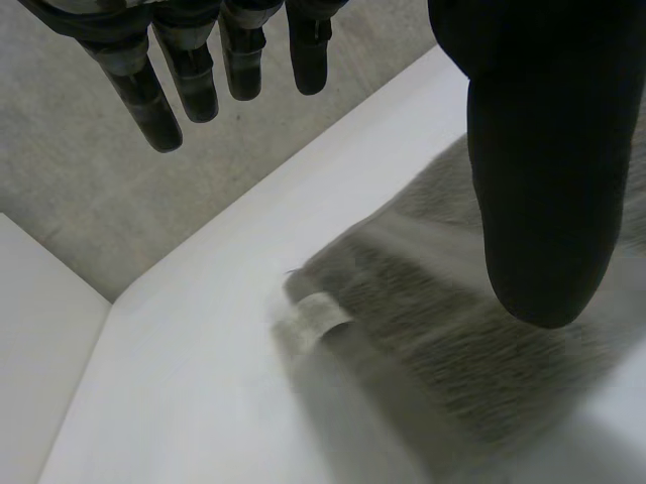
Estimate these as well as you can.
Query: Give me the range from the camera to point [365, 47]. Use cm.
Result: It's about 65.1 cm away.
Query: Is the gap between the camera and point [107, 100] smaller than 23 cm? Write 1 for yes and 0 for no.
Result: 0
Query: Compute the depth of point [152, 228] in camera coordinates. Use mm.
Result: Roughly 645 mm.
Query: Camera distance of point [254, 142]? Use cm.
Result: I'd estimate 64.7 cm.
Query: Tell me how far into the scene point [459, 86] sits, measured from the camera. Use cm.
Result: 47.5 cm from the camera.
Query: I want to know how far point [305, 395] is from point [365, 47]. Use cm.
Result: Roughly 60.0 cm in a straight line.
